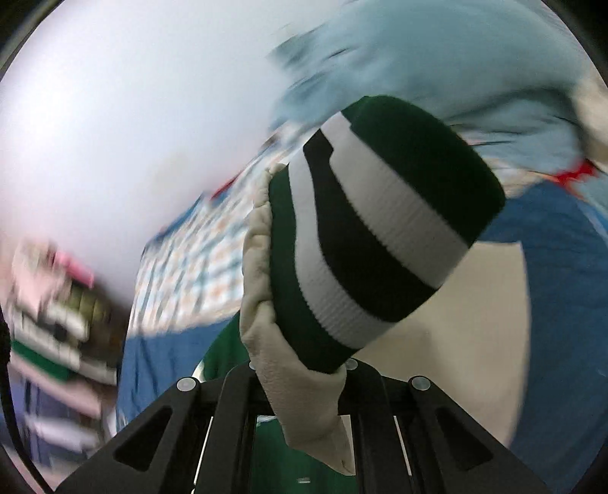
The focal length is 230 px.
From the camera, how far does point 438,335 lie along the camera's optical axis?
174mm

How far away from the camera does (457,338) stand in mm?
162

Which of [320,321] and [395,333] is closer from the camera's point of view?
[320,321]

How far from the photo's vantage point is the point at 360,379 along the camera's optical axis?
74 mm

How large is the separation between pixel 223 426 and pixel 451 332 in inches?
7.68

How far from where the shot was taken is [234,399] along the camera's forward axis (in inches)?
2.45

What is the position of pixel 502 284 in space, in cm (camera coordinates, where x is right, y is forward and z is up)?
(18.7, 15.8, -2.8)

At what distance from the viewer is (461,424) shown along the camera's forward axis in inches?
1.71

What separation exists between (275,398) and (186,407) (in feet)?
0.10

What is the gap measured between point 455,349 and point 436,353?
0.061 ft

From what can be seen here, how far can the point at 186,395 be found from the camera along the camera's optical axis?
0.201ft

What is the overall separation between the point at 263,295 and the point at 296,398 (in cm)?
3.2

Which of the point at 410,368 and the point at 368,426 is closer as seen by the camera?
the point at 368,426

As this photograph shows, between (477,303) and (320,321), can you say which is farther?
(477,303)

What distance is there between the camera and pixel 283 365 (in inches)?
2.20

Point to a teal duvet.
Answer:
[456, 57]

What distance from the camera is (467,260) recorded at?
19.1 centimetres

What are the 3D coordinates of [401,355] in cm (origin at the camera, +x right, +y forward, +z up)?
(8.8, 18.3, -9.1)
